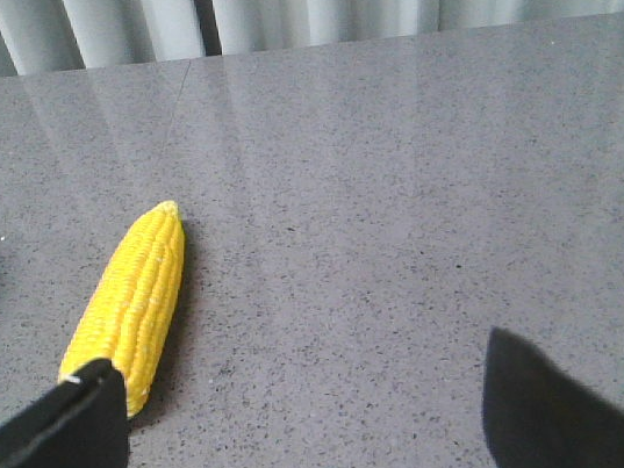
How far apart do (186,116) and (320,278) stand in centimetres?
29.0

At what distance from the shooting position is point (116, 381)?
108 millimetres

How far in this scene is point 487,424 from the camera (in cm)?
11.8

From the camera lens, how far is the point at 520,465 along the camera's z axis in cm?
10.2

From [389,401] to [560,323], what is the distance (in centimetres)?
11.6

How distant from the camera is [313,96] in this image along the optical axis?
607mm

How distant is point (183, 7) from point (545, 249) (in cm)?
50.9

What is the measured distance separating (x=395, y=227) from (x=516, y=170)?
0.398ft

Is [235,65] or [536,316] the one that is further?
[235,65]

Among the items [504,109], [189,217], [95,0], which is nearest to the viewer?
[189,217]

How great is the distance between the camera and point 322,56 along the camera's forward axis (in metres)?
0.691

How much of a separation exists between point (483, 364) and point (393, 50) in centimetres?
46.1

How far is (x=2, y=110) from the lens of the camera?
25.39 inches

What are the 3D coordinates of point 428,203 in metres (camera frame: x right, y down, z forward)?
(0.090, -0.023, 0.446)

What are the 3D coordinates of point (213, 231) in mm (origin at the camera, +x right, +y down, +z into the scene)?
(-77, -2, 441)

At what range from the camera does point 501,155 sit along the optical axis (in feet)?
1.604

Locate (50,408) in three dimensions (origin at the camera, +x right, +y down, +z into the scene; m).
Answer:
(-0.042, 0.028, 0.090)

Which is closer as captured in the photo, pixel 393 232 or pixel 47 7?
pixel 393 232

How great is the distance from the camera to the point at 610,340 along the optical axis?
0.332m

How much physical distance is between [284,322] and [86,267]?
0.162 m

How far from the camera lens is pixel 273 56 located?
70.4 centimetres

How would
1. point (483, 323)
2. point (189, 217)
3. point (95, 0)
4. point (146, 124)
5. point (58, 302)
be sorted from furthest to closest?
1. point (95, 0)
2. point (146, 124)
3. point (189, 217)
4. point (58, 302)
5. point (483, 323)
